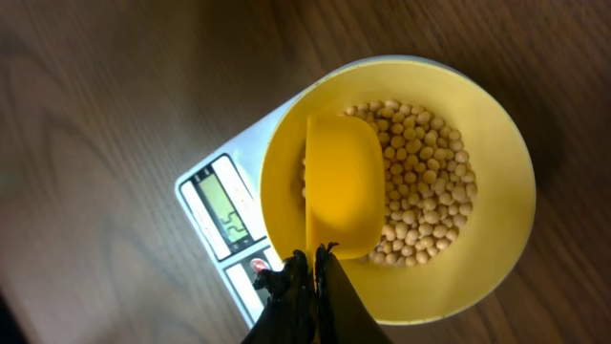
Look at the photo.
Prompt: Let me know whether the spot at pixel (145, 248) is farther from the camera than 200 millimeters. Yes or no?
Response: Yes.

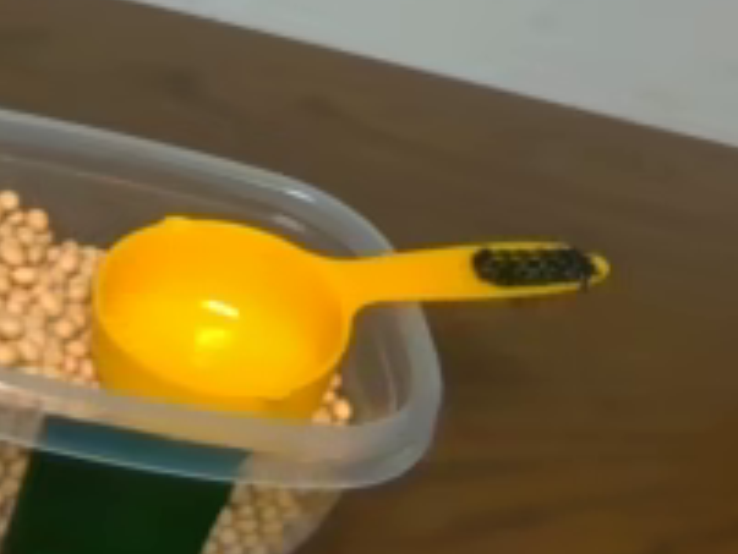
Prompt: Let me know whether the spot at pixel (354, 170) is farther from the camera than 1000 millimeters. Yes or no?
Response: No.

